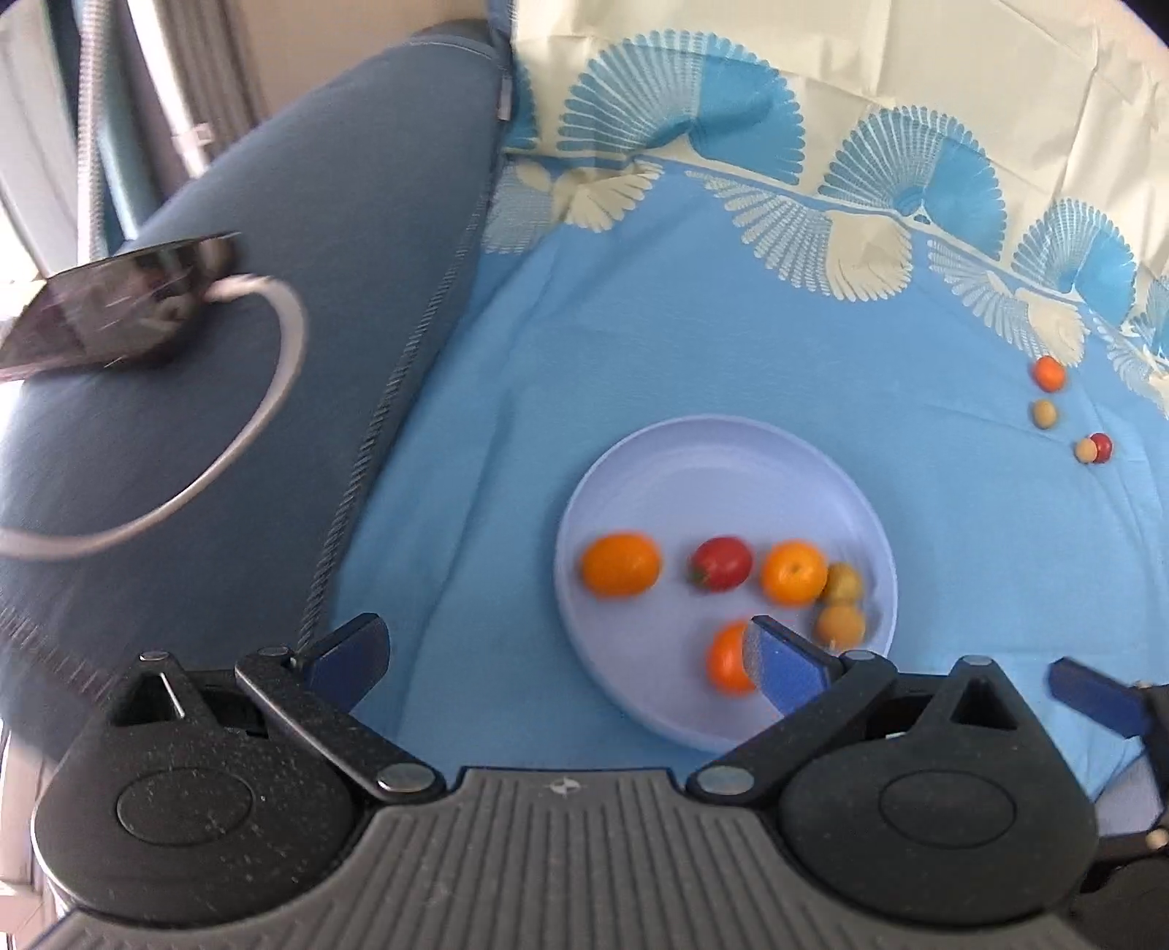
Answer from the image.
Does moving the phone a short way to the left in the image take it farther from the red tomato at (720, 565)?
Yes.
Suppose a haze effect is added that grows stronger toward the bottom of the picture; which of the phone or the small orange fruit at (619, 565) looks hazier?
The small orange fruit.
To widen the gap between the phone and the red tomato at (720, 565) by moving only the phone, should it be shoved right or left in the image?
Left.
